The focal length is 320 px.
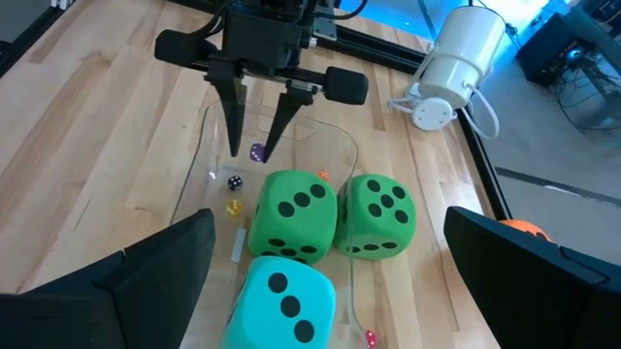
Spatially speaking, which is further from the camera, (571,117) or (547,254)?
(571,117)

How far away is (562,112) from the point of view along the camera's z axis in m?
3.018

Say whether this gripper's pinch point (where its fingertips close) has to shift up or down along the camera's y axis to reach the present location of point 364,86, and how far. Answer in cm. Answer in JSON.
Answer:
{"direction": "up", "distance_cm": 9.4}

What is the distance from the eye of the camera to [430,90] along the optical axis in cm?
55.4

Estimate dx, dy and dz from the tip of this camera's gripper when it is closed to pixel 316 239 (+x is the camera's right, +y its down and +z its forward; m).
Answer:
(-0.002, 0.045, 0.199)

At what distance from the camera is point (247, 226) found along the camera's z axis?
1.227 ft

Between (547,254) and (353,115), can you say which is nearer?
(547,254)

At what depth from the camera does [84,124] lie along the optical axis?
38.2 centimetres

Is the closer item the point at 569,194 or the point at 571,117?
the point at 569,194

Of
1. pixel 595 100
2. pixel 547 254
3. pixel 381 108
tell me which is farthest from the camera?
pixel 595 100

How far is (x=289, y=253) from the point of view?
32.2cm

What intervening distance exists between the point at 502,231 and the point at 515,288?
1.5cm

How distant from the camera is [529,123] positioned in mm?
2686

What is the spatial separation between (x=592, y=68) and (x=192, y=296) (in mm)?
4088

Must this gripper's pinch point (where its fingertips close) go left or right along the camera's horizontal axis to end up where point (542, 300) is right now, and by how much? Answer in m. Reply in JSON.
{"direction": "right", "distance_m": 0.041}

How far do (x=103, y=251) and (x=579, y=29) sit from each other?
386.8 centimetres

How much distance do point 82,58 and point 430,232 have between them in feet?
1.809

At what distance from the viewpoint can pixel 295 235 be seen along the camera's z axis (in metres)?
0.301

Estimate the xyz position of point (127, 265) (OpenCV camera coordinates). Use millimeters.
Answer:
(-39, 20, 68)

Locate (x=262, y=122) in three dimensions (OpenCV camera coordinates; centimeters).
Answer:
(-6.9, -7.8, 47.6)

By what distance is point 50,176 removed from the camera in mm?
336

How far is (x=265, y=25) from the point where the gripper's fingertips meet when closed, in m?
0.169

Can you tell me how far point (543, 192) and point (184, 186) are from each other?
2.540 meters

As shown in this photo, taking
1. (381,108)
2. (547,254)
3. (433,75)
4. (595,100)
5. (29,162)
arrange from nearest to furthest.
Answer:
(547,254) < (29,162) < (433,75) < (381,108) < (595,100)

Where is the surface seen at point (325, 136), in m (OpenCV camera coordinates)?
(0.027, -0.061, 0.503)

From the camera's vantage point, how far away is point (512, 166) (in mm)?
2247

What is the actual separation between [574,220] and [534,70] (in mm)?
1740
